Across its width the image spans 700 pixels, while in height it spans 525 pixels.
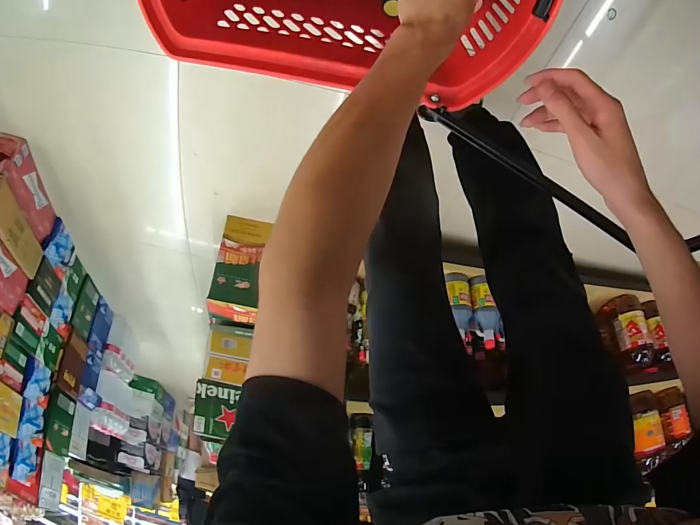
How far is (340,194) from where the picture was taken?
27.5 centimetres

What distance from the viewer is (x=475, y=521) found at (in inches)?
9.76

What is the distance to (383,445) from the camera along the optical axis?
501 mm

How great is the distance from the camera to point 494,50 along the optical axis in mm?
408

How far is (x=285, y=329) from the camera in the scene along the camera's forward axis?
25.3 centimetres

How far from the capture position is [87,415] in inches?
56.40

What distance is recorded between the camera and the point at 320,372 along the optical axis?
24.5 cm

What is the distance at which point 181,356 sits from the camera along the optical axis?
6.724 feet

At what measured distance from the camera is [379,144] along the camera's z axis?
29.4 cm
